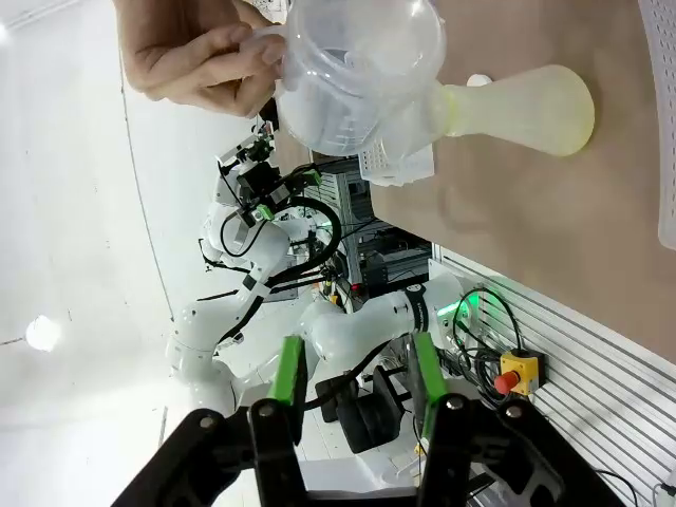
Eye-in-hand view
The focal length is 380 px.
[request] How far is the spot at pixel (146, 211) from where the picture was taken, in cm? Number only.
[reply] 395.2
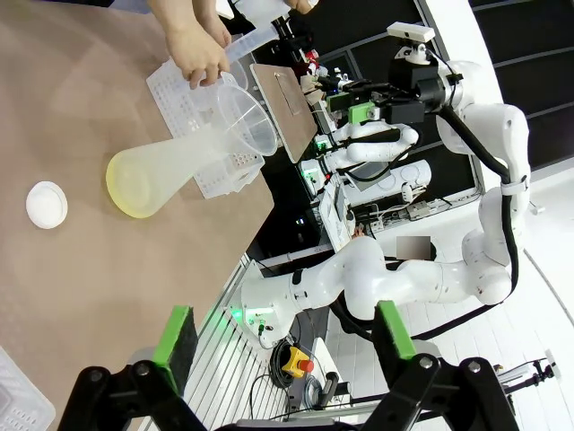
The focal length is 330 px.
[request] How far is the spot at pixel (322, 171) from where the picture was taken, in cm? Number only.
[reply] 186.4
